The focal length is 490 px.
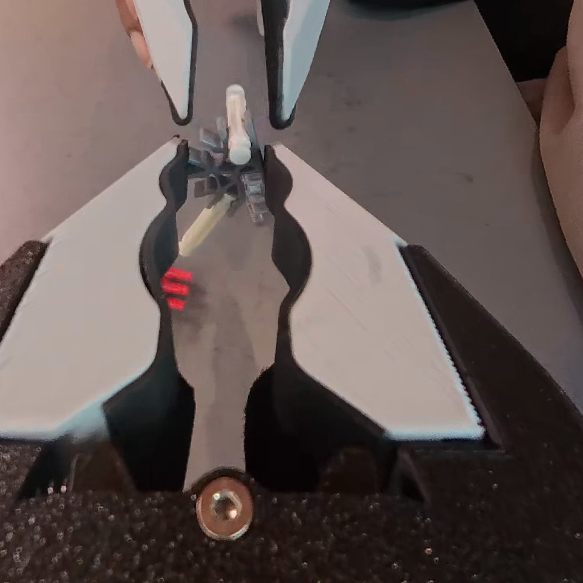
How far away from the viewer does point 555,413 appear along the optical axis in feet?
0.247

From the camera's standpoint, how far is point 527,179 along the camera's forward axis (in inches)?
9.95

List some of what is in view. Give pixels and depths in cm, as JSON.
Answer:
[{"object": "grey snowflake connector", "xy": [219, 181], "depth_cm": 13.9}]

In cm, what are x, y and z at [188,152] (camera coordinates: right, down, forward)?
(-3.1, -4.2, 13.5)

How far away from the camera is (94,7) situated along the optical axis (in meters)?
0.266

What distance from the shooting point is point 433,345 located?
0.082 meters

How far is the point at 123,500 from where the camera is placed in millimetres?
56

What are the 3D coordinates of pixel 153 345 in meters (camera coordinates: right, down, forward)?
(-0.022, 0.007, 0.076)

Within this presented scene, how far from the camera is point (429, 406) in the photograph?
74mm

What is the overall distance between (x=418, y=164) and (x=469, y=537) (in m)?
0.215

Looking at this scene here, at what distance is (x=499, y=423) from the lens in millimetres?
73

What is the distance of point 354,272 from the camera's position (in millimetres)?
92
